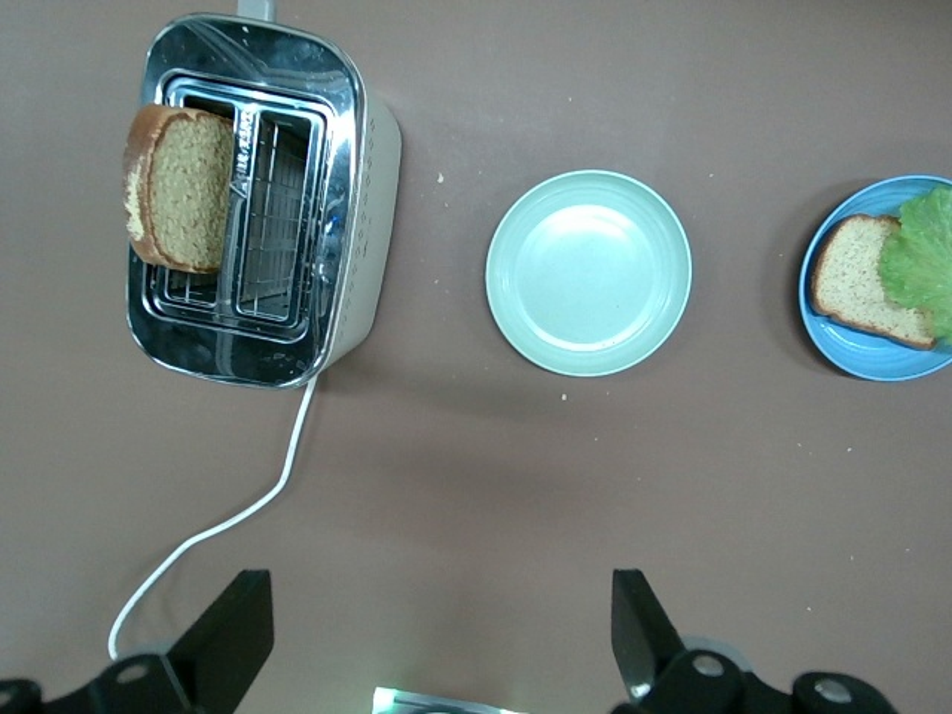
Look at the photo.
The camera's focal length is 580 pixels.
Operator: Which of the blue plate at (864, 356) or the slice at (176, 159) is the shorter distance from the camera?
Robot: The slice
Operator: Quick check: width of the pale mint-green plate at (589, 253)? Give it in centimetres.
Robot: 19.9 centimetres
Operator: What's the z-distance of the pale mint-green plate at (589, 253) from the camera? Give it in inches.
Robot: 22.6 inches
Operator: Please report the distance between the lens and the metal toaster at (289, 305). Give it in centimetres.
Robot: 41.5 centimetres
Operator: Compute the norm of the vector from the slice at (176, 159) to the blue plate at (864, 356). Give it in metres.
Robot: 0.636 metres
